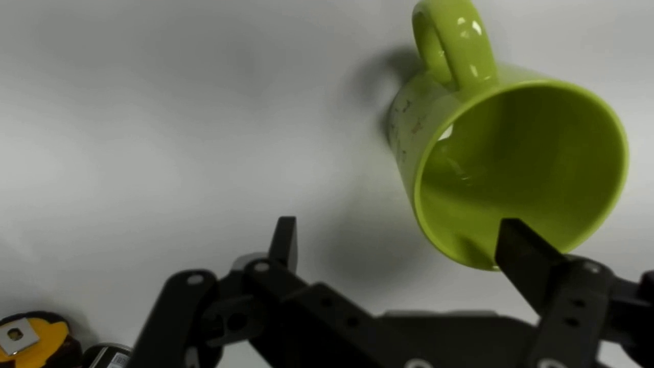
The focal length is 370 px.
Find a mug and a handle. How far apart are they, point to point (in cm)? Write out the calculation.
Mug: at (507, 138), depth: about 21.4 cm
Handle: at (455, 50), depth: about 14.3 cm
Offset across the image: about 5.9 cm
Depth offset = 21.4 - 14.3 = 7.1 cm
Distance = sqrt(offset across the image^2 + depth offset^2) = sqrt(5.9^2 + 7.1^2) = 9.2 cm
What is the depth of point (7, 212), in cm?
27.2
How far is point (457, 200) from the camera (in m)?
0.211
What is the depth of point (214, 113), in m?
0.235
